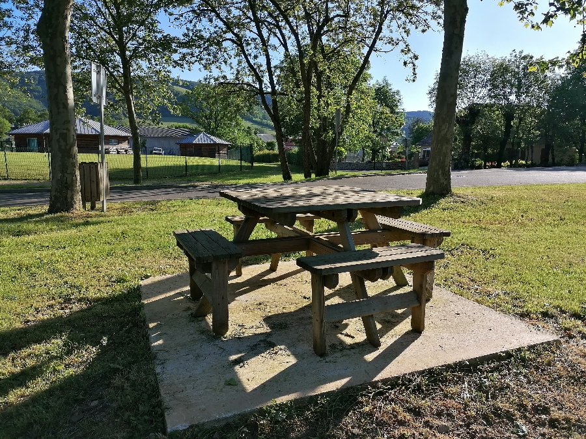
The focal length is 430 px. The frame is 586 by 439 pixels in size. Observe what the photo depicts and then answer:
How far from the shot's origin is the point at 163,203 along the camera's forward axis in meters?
11.4

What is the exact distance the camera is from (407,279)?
505 centimetres

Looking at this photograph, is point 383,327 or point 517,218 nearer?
point 383,327

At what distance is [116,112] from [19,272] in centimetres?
1603

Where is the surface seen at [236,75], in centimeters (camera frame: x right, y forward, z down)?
(-289, 2181, -733)

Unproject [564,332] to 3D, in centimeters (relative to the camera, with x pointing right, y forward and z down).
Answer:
(221, 350, 92)

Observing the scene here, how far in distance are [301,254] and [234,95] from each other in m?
18.1

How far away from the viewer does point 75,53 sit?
55.9 feet

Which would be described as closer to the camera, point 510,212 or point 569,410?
point 569,410

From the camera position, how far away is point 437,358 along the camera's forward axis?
2969 millimetres

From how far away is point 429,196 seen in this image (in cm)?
1050

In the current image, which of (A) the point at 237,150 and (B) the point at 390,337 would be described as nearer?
(B) the point at 390,337

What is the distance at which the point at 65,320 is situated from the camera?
3.84m

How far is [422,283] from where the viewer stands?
3361mm

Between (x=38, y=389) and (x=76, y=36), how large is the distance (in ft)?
58.0

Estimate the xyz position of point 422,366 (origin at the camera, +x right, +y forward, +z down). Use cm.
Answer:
(86, 286, 98)

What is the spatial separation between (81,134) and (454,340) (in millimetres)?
53230

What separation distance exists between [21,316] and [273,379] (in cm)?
266

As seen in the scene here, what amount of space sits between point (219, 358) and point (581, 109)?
5330 centimetres

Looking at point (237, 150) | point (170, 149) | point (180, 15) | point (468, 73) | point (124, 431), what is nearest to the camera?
point (124, 431)

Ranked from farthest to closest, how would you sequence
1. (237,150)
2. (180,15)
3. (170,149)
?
(170,149)
(237,150)
(180,15)

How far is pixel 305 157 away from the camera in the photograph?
23.2m

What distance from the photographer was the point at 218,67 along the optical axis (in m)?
20.9
